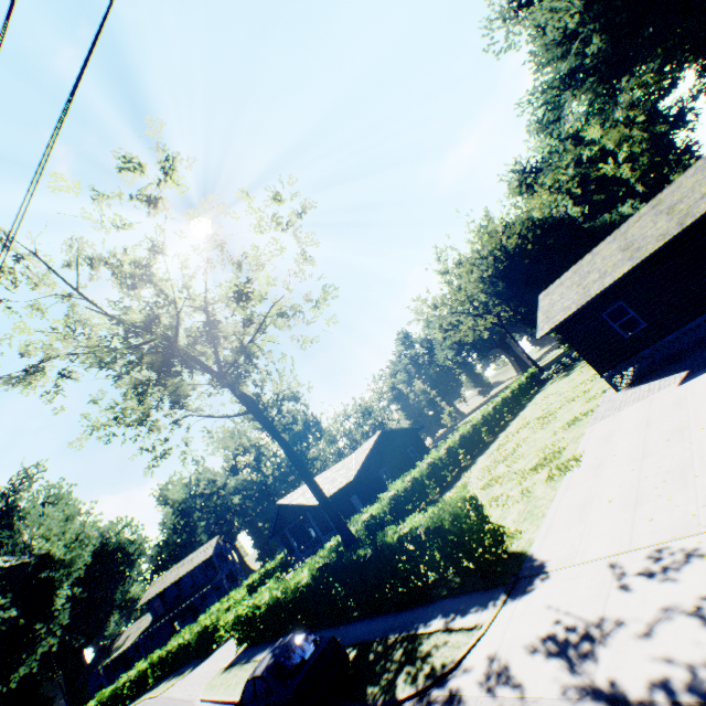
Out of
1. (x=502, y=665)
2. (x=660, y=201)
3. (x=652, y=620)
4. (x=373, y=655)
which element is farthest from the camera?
(x=660, y=201)

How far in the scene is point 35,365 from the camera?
16391 mm

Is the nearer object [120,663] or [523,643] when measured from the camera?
[523,643]

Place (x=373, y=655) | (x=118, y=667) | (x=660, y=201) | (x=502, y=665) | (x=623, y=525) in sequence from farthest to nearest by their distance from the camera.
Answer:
1. (x=118, y=667)
2. (x=660, y=201)
3. (x=373, y=655)
4. (x=623, y=525)
5. (x=502, y=665)

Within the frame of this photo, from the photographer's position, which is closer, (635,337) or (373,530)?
(635,337)

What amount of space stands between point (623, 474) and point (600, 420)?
22.1 feet

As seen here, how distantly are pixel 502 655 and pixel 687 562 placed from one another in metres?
3.60

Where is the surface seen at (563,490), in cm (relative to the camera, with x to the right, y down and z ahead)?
(693, 453, 1164)

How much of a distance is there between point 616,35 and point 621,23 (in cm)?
77

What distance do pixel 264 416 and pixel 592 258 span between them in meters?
21.1

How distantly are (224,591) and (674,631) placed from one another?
60.8 metres

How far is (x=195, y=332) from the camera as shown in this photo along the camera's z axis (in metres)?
17.6

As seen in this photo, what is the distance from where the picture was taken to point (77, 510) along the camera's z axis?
28.3 m

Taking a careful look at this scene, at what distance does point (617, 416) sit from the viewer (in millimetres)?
14703

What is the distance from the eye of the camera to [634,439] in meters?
11.5

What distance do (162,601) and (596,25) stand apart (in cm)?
8116

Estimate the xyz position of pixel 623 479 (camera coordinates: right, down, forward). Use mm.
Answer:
(7396, 3450, 9641)

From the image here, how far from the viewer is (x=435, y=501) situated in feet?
78.5

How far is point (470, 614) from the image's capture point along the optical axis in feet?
27.7

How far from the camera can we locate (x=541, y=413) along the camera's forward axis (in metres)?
27.3

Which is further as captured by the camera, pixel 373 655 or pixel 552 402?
pixel 552 402

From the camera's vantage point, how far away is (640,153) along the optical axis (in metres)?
38.8

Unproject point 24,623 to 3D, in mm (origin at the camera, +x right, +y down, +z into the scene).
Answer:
(-25058, 20678, 26953)
